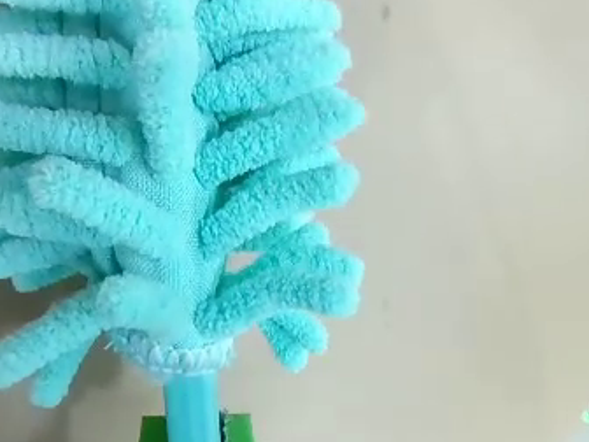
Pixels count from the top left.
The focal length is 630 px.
| point-to-point distance the surface at <65, 0>–the surface at <223, 293> | 0.056 m. |
| point-to-point distance the surface at <274, 316>–the surface at <190, 228> | 0.026 m. |
| point-to-point distance the surface at <172, 427>–the surface at <62, 104> | 0.061 m. |
